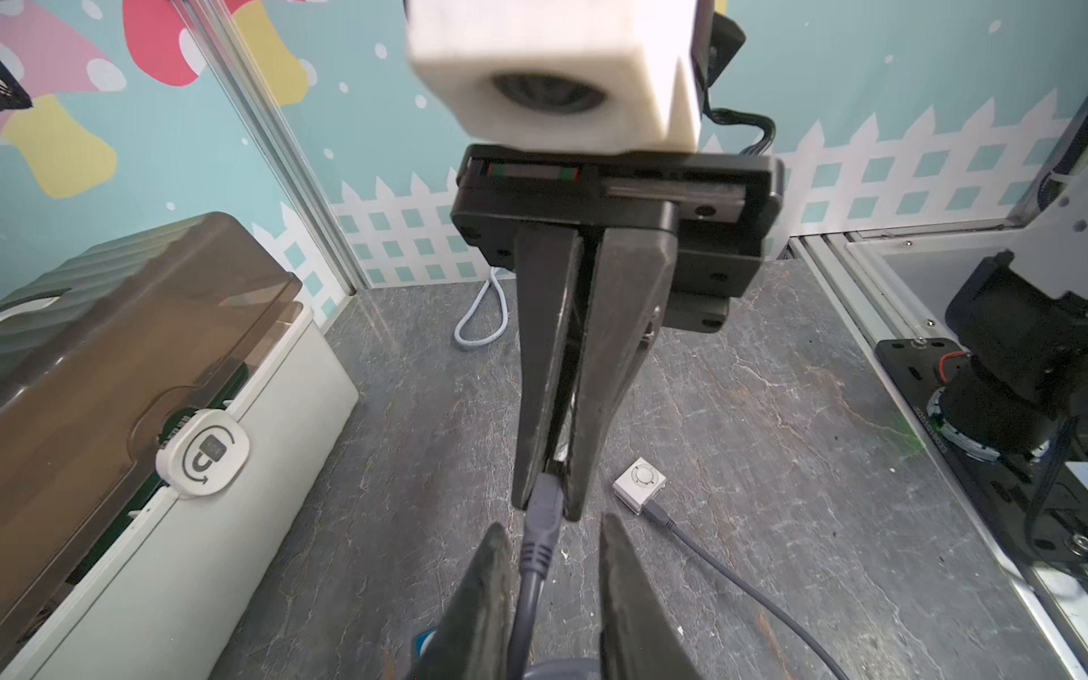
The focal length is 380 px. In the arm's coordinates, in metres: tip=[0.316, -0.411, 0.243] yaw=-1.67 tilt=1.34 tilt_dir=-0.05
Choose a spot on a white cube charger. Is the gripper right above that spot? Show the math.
White cube charger: pixel (640, 484)
Going straight down, the gripper lands at: (550, 544)
Gap right in the image ≈ 0.041 m
Gap up in the image ≈ 0.131 m
Image right, in the arm's axes = (cos(yaw), sin(yaw)) = (cos(-1.67), sin(-1.67)) = (-0.099, -0.995)
Image up, in the arm's axes = (-sin(yaw), cos(yaw)) = (0.995, -0.099)
Move = gap right · image right + gap up · image up = 0.041 · (-0.099, -0.995) + 0.131 · (0.995, -0.099) = (0.126, -0.054) m
Goal = tip + move = (0.316, -0.411) + (0.126, -0.054) = (0.442, -0.465) m
Length of the move = √(0.126² + (-0.054)²) = 0.137 m
Lined up (within 0.02 m)? 0.137 ≥ 0.02, so no
